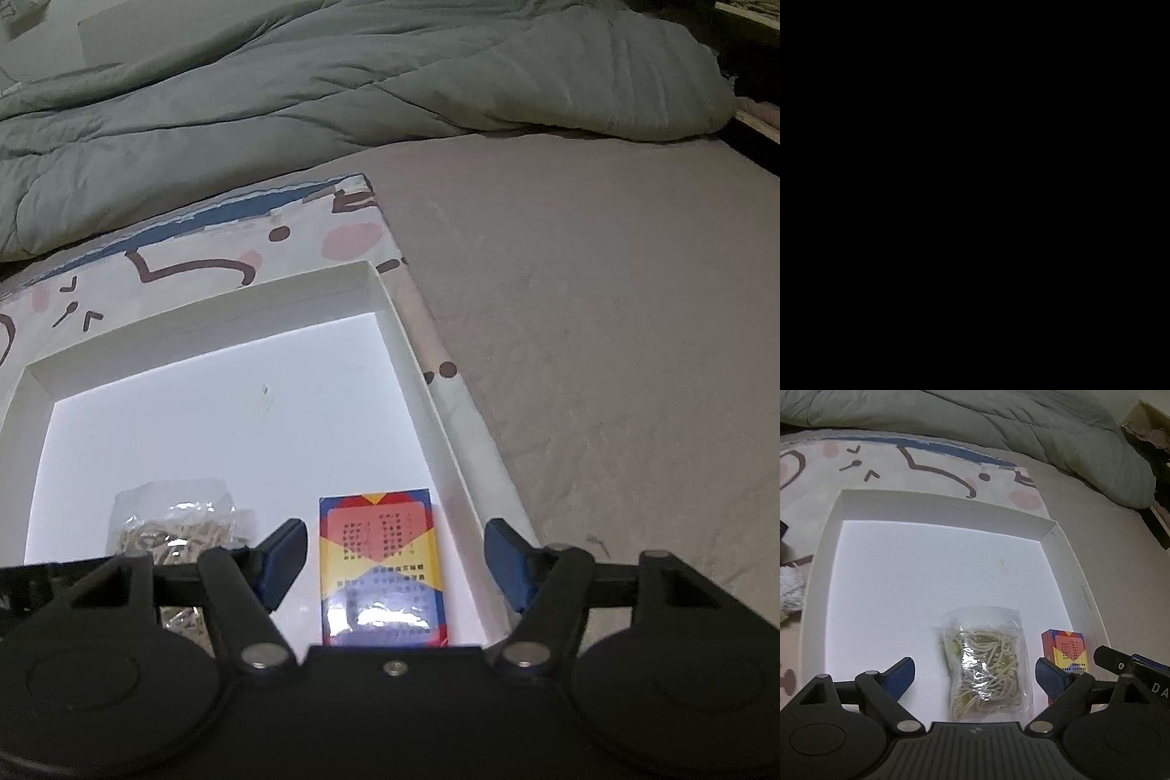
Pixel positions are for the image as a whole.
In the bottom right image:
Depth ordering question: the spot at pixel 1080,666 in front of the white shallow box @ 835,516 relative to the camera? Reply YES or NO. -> NO
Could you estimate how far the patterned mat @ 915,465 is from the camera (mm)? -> approximately 337 mm
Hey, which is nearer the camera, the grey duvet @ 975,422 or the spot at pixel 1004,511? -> the spot at pixel 1004,511
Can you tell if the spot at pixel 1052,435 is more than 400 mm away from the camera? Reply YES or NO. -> YES
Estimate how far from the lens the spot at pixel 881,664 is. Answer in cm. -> approximately 18 cm
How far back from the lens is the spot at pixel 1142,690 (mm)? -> approximately 68 mm
